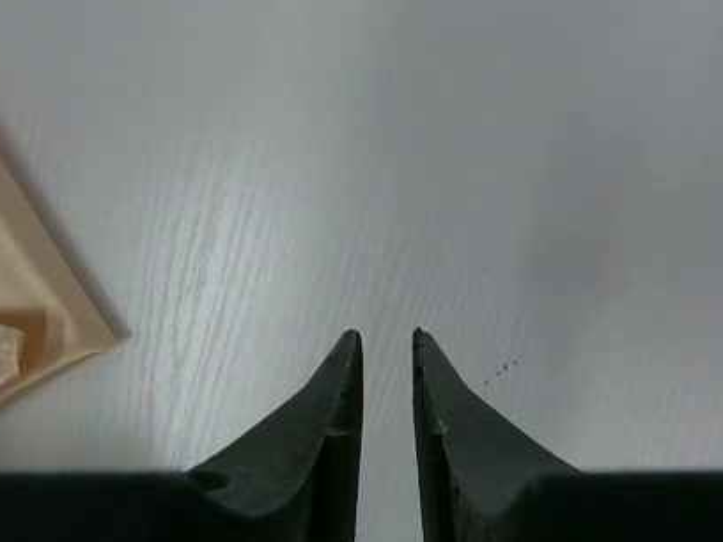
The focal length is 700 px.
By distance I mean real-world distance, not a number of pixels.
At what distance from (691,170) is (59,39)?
224 millimetres

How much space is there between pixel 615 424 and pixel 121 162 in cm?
19.7

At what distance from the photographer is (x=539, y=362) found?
0.236m

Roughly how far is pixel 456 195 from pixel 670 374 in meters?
0.094

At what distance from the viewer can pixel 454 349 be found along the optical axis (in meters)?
0.240

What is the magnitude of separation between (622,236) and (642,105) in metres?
0.043

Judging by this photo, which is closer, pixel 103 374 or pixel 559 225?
pixel 559 225

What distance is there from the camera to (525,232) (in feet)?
0.755

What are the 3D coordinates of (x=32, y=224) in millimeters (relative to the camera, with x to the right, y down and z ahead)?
(-121, -17, 259)

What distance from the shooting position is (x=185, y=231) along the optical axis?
251 mm

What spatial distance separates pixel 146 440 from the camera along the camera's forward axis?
265mm

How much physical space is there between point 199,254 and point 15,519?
0.729 feet

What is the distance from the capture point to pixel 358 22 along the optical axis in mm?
230

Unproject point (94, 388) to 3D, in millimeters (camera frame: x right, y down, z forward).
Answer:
(-100, 44, 266)

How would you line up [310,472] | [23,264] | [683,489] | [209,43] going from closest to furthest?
1. [683,489]
2. [310,472]
3. [209,43]
4. [23,264]

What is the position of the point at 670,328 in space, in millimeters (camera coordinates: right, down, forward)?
(103, 19, 226)

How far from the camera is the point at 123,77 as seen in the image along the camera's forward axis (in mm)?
247

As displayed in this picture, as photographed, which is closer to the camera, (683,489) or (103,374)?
(683,489)

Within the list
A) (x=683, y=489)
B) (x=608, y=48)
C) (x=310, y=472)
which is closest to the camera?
(x=683, y=489)

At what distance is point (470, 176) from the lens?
0.231 m

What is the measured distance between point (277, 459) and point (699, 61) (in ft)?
0.649

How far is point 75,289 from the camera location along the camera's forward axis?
0.854ft

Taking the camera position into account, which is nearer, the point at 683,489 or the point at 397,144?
the point at 683,489
